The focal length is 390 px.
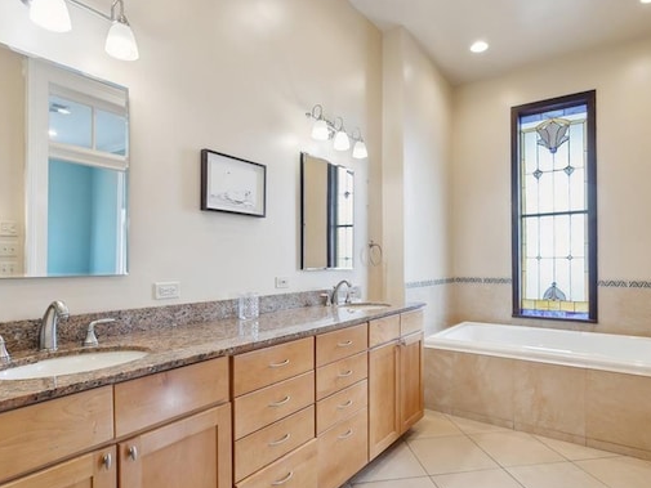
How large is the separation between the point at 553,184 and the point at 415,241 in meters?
1.59

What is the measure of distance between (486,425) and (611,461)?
78 centimetres

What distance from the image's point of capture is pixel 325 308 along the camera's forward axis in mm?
2529

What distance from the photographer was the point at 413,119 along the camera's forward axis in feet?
11.3

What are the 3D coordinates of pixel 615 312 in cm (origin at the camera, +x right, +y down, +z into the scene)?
(261, 62, 333)

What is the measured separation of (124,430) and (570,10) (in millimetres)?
3889

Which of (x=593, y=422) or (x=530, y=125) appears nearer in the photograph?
(x=593, y=422)

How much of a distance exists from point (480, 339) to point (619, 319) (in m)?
1.22

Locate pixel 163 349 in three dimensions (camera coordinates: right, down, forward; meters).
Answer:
(-0.54, 0.36, 1.38)

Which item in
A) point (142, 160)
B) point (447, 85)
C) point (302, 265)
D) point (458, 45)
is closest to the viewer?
point (142, 160)

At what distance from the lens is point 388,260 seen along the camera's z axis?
10.7 feet

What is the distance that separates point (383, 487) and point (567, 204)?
10.2ft

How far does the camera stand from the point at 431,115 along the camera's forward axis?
12.4 feet

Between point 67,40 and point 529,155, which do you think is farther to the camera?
point 529,155

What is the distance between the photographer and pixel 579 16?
3.05 meters

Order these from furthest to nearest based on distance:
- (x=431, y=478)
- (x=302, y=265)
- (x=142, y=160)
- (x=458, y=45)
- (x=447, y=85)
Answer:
(x=447, y=85)
(x=458, y=45)
(x=302, y=265)
(x=431, y=478)
(x=142, y=160)

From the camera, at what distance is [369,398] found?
211 cm

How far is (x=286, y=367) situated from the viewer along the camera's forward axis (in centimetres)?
161

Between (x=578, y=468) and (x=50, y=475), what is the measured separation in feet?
8.35

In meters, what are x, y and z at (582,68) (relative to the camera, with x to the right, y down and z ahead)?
(2.42, -1.65, 3.56)

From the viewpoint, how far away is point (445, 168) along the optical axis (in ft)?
13.4

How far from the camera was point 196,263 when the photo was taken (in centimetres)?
198

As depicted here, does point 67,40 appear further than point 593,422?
No
